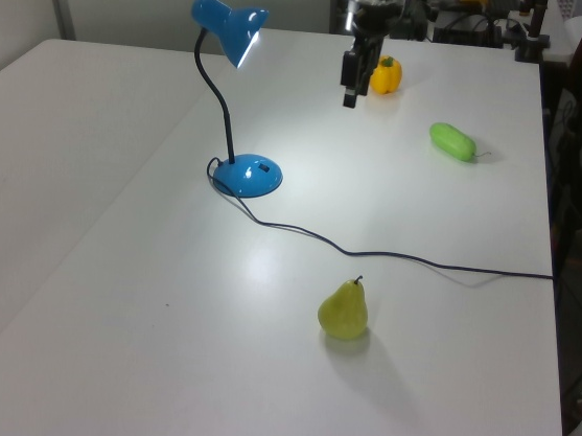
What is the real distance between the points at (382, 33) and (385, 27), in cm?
1.0
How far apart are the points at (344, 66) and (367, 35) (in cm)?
5.9
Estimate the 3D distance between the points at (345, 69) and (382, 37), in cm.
7.8
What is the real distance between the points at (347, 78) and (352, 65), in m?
0.05
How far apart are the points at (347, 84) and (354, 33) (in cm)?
7.9
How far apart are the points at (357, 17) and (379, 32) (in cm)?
4.3
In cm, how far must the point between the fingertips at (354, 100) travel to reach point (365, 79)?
4.1
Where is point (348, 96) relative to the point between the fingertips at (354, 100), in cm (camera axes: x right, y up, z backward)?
-1.8, 0.0, 4.4
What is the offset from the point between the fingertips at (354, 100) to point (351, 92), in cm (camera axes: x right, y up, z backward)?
-1.3, 0.6, 5.0
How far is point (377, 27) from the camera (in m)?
1.00
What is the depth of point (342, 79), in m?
1.03
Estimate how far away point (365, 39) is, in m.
1.01
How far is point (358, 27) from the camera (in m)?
1.00
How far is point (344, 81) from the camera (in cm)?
103.5
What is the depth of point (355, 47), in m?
1.02
